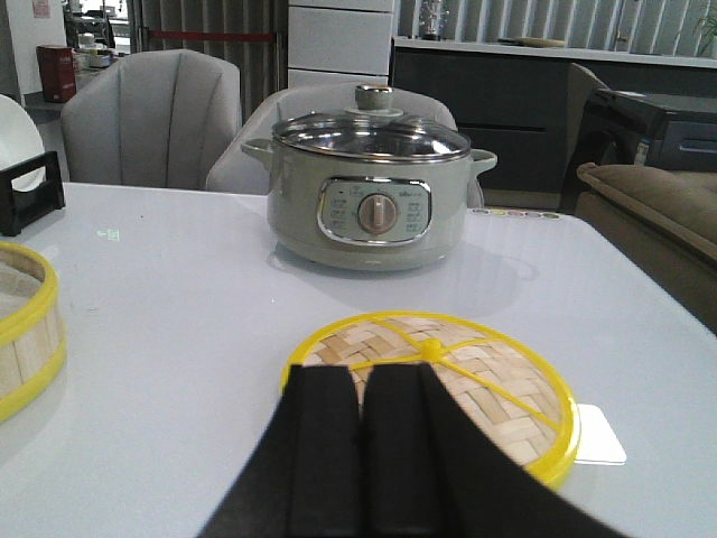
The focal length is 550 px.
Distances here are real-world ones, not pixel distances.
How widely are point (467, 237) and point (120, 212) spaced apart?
0.486 metres

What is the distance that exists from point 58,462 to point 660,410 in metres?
0.435

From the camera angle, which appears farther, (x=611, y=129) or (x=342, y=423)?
(x=611, y=129)

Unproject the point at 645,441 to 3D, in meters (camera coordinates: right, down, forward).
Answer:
(0.211, 0.134, 0.403)

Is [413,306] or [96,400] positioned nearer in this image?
[96,400]

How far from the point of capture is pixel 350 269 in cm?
64.4

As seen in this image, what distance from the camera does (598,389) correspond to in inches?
18.06

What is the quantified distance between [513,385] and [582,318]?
0.211 metres

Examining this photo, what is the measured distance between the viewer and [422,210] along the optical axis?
0.585 meters

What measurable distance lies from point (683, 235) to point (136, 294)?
1.172 meters

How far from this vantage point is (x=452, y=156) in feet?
1.959

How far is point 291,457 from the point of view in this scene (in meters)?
0.088

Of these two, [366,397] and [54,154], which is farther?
[54,154]

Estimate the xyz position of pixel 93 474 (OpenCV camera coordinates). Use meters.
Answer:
(-0.159, 0.133, 0.339)

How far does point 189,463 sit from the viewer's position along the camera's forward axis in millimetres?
353

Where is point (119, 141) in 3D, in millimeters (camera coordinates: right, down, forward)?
(-647, -313, 1526)

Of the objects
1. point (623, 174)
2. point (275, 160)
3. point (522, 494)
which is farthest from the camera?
point (623, 174)

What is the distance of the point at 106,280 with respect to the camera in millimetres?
579

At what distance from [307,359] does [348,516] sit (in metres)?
0.357

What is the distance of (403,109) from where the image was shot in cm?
102.0

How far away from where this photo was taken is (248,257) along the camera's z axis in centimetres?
65.8

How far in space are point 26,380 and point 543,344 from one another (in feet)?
1.401

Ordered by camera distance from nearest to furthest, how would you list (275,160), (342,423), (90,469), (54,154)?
(342,423) < (90,469) < (275,160) < (54,154)
